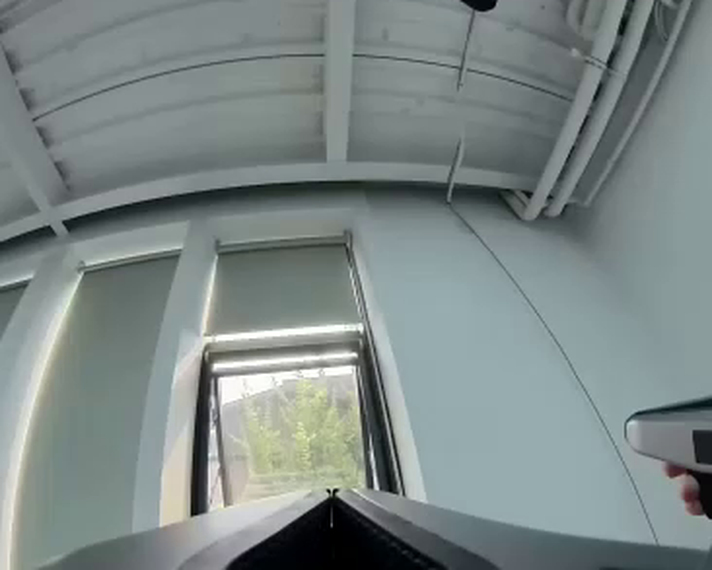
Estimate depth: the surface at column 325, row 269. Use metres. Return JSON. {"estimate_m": 1.51}
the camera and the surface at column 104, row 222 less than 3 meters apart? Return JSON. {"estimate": true}
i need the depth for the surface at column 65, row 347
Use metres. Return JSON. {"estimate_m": 1.04}
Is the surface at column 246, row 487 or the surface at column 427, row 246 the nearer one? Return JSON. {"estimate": "surface at column 246, row 487"}
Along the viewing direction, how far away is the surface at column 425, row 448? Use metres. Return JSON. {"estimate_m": 0.75}
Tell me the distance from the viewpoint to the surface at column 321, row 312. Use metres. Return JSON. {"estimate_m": 1.32}
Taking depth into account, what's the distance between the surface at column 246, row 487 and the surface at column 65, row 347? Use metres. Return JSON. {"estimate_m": 1.14}
